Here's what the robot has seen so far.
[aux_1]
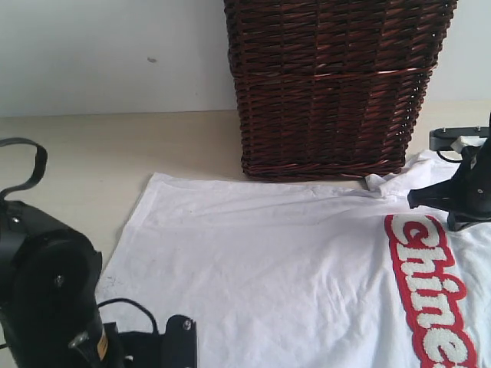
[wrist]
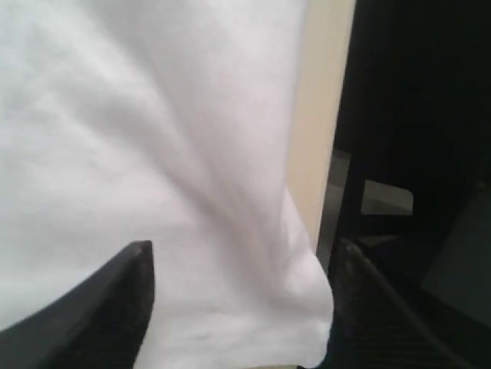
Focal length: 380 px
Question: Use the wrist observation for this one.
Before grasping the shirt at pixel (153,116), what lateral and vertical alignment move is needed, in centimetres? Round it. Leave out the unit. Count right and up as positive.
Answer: (-3, 4)

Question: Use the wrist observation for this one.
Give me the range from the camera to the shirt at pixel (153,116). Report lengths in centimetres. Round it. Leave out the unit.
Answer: 13

